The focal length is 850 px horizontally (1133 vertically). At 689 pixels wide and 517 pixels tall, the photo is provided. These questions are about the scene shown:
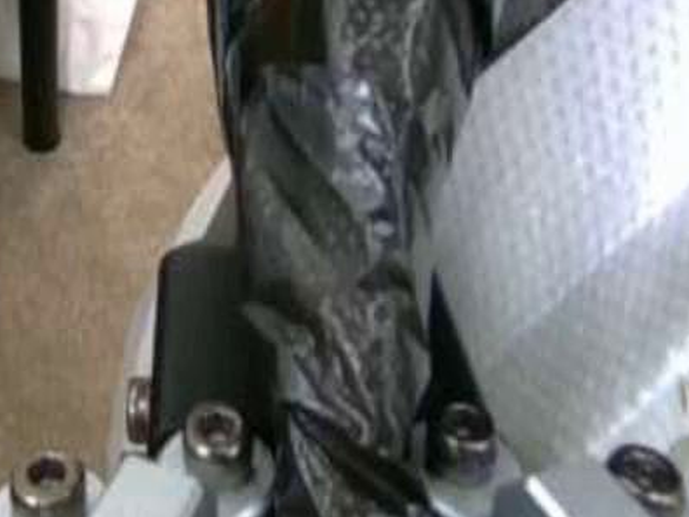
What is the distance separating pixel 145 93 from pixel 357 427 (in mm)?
515

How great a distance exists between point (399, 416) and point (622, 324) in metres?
0.076

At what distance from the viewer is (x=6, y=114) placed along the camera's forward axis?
0.538 metres

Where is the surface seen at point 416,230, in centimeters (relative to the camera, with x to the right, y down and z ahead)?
(0.8, -0.3, 10.2)

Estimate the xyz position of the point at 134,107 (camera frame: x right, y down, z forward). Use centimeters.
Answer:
(-14.6, -7.9, 57.2)

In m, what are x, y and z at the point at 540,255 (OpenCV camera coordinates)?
(0.035, -0.001, 0.163)

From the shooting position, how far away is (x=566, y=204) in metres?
0.160

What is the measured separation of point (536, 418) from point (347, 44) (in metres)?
0.083

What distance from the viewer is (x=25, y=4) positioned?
457 mm

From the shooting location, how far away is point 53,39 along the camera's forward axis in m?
0.476

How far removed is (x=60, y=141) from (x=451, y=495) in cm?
49.1

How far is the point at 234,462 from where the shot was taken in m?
0.095

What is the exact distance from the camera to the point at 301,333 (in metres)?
0.097

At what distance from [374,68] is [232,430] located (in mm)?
36

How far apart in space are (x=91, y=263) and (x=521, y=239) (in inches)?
15.55

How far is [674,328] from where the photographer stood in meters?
0.157

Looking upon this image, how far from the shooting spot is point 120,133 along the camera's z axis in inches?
21.98

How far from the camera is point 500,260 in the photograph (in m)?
0.165
